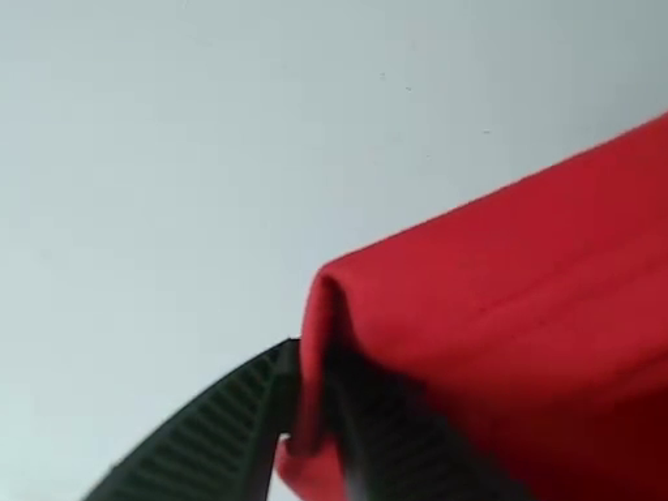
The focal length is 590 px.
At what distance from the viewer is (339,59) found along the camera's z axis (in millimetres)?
260

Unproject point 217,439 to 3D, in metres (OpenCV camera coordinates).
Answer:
(-0.019, 0.031, 0.098)

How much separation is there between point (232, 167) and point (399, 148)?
0.08 metres

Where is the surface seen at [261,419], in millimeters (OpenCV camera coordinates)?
(-13, 29, 104)

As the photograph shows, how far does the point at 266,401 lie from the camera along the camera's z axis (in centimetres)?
10.9

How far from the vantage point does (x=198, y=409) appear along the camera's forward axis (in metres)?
0.11

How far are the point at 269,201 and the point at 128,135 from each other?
7.4cm

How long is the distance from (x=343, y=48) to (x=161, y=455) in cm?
20.7

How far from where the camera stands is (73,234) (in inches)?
12.30

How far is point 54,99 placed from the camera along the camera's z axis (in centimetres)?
28.2

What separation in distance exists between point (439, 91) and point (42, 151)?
0.20m

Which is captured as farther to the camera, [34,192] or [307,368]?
[34,192]

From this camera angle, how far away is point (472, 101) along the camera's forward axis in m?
0.26

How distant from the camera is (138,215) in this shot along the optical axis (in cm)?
30.3

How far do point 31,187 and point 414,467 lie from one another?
0.28 m

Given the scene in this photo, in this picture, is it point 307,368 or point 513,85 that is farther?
point 513,85

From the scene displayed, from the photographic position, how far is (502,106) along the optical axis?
0.26 meters

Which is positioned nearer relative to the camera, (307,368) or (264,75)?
(307,368)

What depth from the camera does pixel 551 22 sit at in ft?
0.81

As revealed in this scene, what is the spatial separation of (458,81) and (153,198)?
15.8 centimetres

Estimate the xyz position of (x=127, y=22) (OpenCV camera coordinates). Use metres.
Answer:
(-0.092, -0.101, 0.263)
